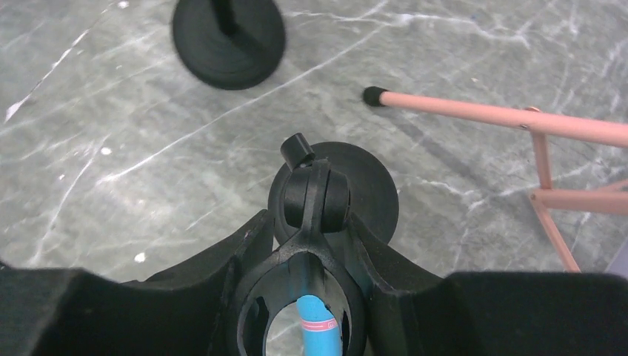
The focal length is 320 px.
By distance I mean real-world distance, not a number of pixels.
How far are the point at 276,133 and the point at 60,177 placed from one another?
207 mm

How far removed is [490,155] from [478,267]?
125 millimetres

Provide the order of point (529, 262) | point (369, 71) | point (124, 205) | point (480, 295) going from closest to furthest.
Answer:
point (480, 295)
point (124, 205)
point (369, 71)
point (529, 262)

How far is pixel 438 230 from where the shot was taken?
348 mm

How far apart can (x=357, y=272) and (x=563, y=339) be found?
62 mm

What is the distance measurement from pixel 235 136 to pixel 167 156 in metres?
0.067

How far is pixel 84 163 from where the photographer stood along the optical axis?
11.88 inches

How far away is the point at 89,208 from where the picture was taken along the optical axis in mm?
302

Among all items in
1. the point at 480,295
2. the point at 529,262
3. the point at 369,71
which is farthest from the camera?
the point at 529,262

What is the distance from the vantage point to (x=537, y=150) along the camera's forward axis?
26.5 centimetres

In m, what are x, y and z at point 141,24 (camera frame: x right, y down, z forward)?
(-0.174, -0.147, 0.309)

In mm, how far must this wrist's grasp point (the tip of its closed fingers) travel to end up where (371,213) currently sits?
163

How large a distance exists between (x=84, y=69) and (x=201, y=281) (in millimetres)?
333

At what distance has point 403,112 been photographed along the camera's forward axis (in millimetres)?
344

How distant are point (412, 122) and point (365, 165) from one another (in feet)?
0.258

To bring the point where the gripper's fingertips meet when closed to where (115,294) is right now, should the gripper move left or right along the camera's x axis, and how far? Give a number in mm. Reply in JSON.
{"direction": "left", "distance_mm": 20}

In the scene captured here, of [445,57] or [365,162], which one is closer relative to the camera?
[365,162]

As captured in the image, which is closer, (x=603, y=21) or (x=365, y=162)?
(x=365, y=162)

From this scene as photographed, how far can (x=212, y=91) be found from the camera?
31.8 centimetres

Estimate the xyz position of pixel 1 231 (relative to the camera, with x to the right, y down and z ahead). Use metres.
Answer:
(-0.292, 0.050, 0.292)

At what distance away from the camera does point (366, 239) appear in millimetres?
104

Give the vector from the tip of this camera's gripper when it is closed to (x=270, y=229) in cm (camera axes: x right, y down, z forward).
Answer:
(-1.4, 0.3, -1.7)

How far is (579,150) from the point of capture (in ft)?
1.221

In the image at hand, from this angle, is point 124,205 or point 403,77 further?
point 403,77

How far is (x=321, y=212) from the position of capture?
116 millimetres

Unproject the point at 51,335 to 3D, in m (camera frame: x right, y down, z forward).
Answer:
(-0.026, 0.015, 0.031)

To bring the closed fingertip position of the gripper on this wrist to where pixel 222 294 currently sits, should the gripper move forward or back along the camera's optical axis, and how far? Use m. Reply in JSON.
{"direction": "back", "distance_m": 0.078}
